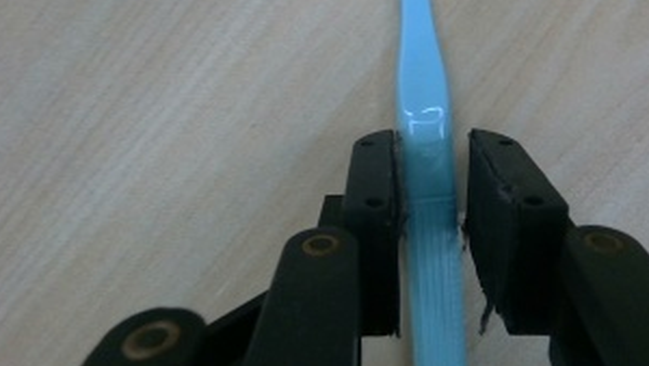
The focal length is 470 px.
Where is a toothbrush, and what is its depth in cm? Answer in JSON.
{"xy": [422, 96], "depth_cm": 10.9}
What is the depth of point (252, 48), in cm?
10.8
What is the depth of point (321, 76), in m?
0.109
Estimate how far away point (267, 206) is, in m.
0.111
